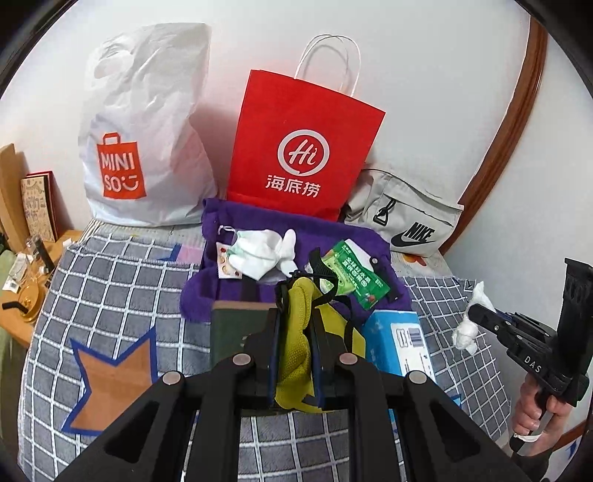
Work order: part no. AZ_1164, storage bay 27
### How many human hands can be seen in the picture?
One hand can be seen.

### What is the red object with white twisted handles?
It is a paper shopping bag.

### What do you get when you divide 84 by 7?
Dividing 84 by 7 gives 12.

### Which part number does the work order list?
AZ_1164

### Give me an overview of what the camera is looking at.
Several bags and a pile of small items sit on a grey checked cloth against a pale wall. Black gripper parts reach in from the bottom, and a yellow and black item is in front of the pile. On the right, a hand holds another black device near a crumpled white item.

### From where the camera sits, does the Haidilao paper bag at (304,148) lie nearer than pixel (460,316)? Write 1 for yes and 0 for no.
1

